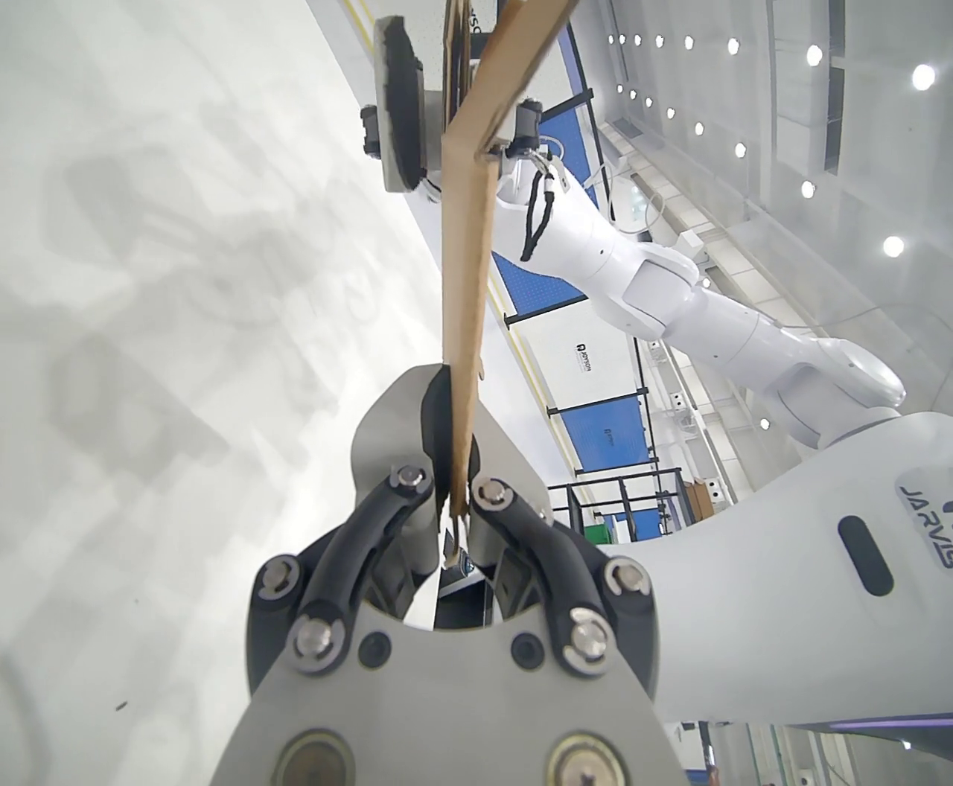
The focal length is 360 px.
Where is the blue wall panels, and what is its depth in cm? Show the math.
Position in the image: (601, 441)
Edge pixels: (572, 443), (645, 427)
Span in the image = sqrt((645 - 572)**2 + (443 - 427)**2) = 75 px
Actual span ~ 77.5 cm
Depth = focal length * actual span / span in the image = 360 * 77.5 / 75 = 372.0 cm
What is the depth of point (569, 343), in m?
3.53
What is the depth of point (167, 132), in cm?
21.5
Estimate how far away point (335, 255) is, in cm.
36.1
